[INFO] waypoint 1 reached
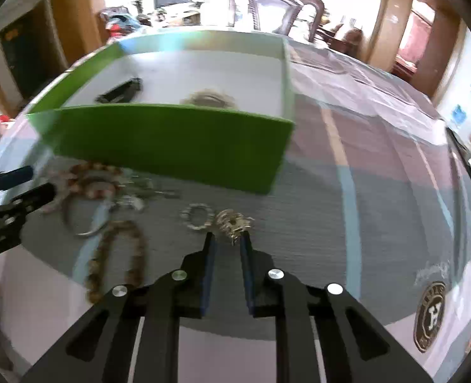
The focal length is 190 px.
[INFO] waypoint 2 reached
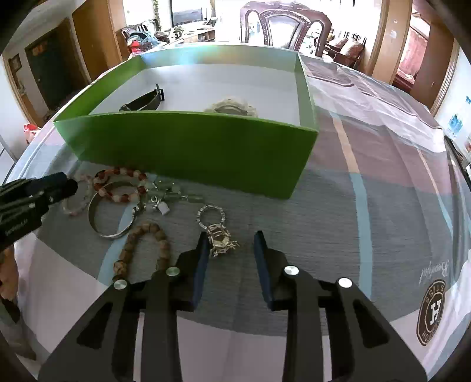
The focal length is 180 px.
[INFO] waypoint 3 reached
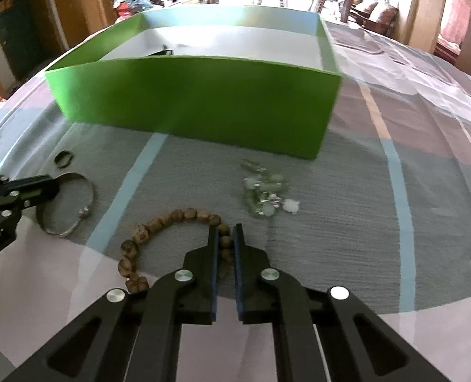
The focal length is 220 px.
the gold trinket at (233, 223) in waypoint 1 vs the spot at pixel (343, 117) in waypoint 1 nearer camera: the gold trinket at (233, 223) in waypoint 1
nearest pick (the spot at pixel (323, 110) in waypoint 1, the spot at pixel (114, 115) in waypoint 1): the spot at pixel (114, 115) in waypoint 1
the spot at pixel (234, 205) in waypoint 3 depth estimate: 14.6cm
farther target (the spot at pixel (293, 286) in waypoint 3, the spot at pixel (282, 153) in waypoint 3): the spot at pixel (282, 153) in waypoint 3
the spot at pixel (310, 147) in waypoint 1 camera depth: 18.8cm
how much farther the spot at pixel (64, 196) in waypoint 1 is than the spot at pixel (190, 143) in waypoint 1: 2.4cm
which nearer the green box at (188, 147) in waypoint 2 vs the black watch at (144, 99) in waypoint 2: the green box
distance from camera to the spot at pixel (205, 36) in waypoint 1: 21.0cm
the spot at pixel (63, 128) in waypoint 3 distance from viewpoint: 19.9cm
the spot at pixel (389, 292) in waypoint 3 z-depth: 10.7cm
